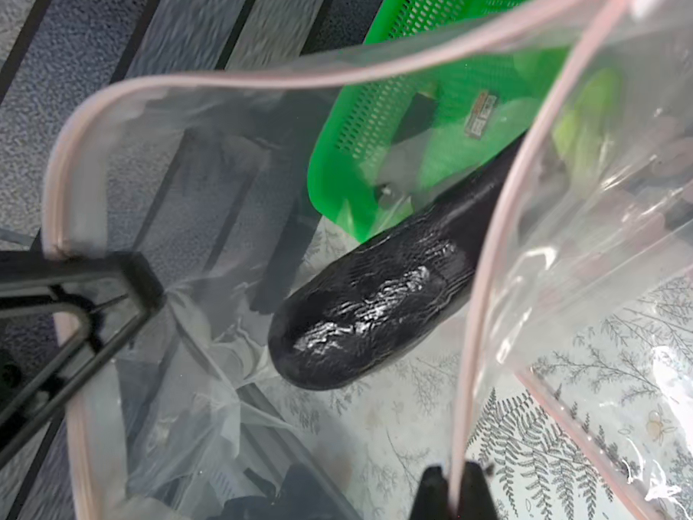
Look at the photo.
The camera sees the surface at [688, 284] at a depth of 350mm.
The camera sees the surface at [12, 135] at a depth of 587mm.
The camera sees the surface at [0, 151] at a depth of 586mm.
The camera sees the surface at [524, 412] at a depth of 431mm.
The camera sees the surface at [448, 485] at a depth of 88mm.
